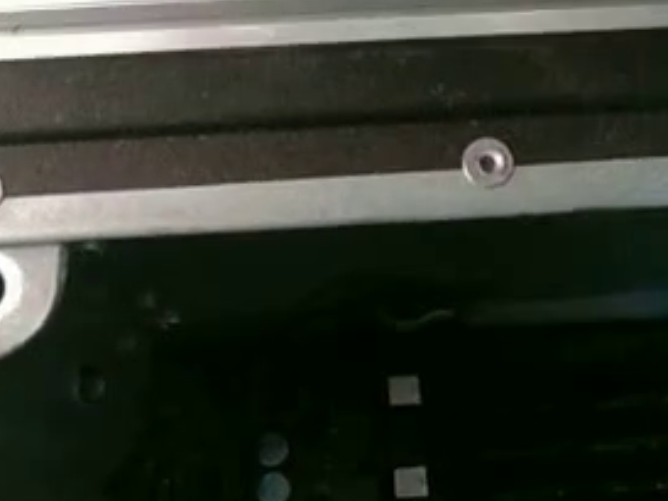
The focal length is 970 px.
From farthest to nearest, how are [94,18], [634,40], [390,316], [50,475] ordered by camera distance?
1. [94,18]
2. [390,316]
3. [50,475]
4. [634,40]

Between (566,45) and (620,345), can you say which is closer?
(566,45)

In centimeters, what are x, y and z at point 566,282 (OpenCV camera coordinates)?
(5.2, 0.7, 21.6)

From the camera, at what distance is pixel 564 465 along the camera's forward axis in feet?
0.759

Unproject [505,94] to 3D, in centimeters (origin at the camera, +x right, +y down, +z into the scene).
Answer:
(1.7, -1.6, 9.5)

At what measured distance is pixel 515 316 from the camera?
0.238 metres

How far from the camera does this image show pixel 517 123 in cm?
9.6

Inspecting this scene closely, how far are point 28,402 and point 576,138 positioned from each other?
7.8 cm

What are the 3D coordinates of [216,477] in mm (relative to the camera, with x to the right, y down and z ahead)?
(-28, 54, 234)

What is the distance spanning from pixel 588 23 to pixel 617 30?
19.9 cm

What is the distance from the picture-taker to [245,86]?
0.316 ft

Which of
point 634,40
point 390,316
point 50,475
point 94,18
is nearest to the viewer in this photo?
point 634,40

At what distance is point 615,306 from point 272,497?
0.094 metres

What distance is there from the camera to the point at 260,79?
0.316ft

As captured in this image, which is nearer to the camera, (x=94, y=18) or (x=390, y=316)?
(x=390, y=316)

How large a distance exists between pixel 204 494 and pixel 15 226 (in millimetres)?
151

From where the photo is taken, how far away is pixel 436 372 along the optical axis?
237mm

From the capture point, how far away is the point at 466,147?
0.095m

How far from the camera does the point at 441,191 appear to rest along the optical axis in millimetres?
95

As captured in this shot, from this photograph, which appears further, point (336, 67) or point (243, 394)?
point (243, 394)

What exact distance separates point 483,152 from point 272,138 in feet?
0.068

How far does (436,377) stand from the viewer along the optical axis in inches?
9.31

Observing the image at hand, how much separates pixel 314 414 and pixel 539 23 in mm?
135
